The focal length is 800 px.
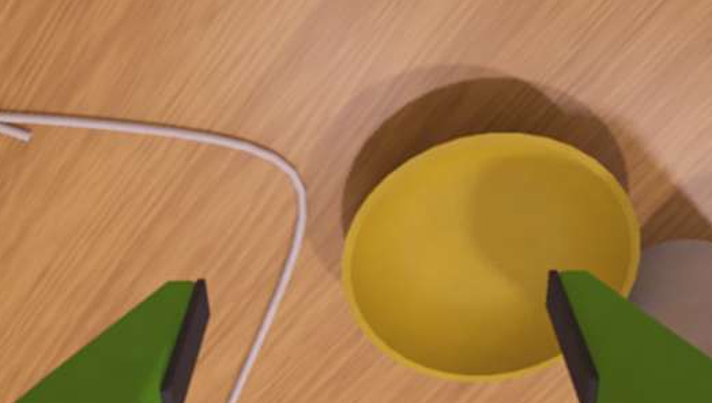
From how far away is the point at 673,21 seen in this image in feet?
0.830

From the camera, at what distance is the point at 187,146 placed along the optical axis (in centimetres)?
27.2

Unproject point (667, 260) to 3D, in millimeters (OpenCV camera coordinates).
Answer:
(113, 21, 286)

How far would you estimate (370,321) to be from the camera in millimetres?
282

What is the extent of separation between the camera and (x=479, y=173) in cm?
27.5

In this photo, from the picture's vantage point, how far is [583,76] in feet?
0.860

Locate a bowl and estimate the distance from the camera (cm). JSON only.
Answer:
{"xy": [483, 253], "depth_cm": 29.2}

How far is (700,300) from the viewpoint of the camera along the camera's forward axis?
26.4 centimetres

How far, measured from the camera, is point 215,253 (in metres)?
0.294

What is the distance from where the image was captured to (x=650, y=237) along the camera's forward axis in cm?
29.4
